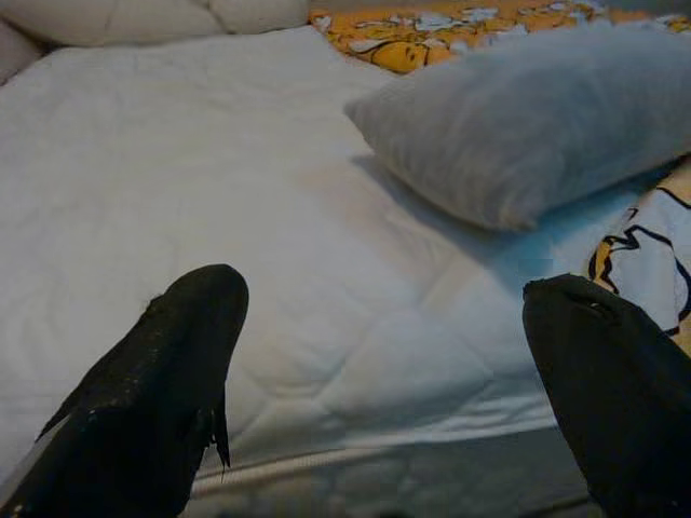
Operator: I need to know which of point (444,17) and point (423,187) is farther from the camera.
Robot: point (444,17)
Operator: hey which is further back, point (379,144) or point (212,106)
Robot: point (212,106)
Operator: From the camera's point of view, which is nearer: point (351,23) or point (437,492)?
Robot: point (437,492)
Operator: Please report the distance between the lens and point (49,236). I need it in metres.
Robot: 0.461
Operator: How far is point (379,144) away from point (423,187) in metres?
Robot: 0.079
